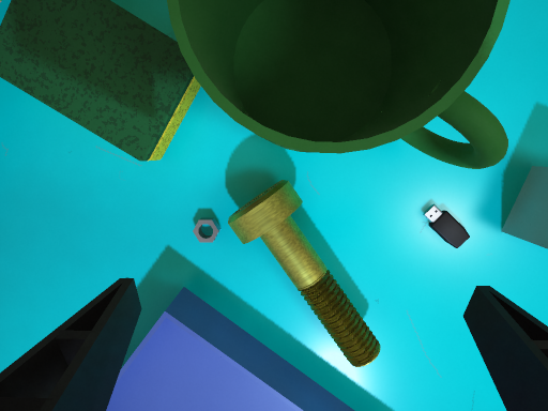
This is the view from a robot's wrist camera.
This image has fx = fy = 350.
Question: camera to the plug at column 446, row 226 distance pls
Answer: Roughly 0.191 m.

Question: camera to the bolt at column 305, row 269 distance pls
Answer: Roughly 0.174 m.

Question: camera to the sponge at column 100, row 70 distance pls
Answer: Roughly 0.167 m.

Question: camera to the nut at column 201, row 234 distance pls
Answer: Roughly 0.199 m.

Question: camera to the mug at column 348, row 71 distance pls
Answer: Roughly 0.182 m.

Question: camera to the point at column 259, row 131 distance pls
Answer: Roughly 0.096 m.

